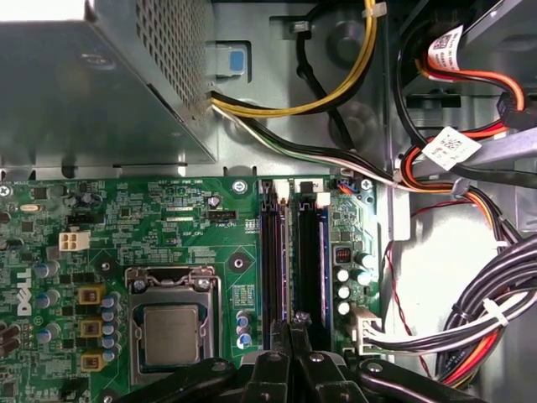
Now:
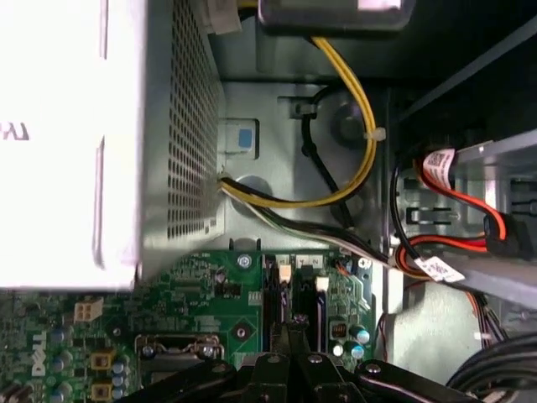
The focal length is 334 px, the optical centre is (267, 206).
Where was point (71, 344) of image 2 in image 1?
[58, 281]
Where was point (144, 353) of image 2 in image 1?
[136, 288]
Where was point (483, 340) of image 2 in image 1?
[499, 247]
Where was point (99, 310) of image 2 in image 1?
[86, 242]
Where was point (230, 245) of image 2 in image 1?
[224, 173]
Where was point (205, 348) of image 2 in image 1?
[201, 281]
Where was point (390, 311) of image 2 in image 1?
[397, 238]
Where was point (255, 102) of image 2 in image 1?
[246, 23]
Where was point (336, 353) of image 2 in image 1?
[340, 279]
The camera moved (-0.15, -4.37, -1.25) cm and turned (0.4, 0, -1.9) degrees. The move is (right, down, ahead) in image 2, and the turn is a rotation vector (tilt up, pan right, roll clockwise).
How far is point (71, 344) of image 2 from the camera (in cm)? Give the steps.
Match in image 1: (58, 281)
Lens distortion: small
Without the rotation = (58, 281) rotated by (-0.4, 0, 1.9) degrees = (55, 276)
Disparity in y = 276 - 344 = -68 px
Pixels from centre = 276 - 206 = 70 px
Depth = (focal length * move down - pixels from centre * move ahead) / disparity = (334 * (-4.37) - 70 * (-1.25)) / (-68) = (-1459.58 - (-87.5)) / (-68) = -1372.08 / (-68) = 20.2 cm
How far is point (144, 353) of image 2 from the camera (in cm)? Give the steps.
Match in image 1: (136, 288)
Lens distortion: small
Without the rotation = (136, 288) rotated by (-0.4, 0, 1.9) degrees = (133, 286)
Disparity in y = 286 - 353 = -67 px
Pixels from centre = 286 - 206 = 80 px
Depth = (focal length * move down - pixels from centre * move ahead) / disparity = (334 * (-4.37) - 80 * (-1.25)) / (-67) = (-1459.58 - (-100)) / (-67) = -1359.58 / (-67) = 20.3 cm
